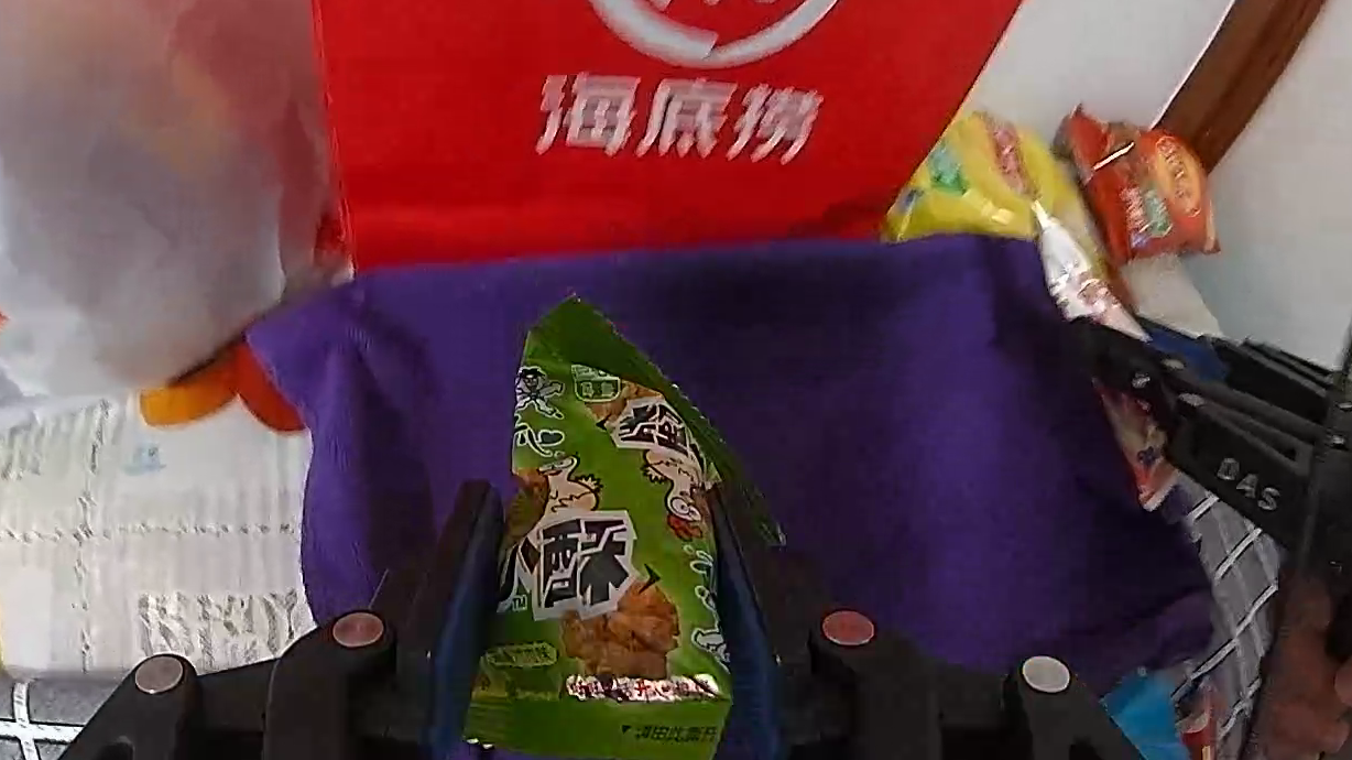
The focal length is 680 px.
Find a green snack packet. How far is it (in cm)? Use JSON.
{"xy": [608, 650], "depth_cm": 8.5}
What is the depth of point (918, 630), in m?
0.21
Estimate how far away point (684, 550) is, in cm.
9.6
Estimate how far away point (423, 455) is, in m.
0.21
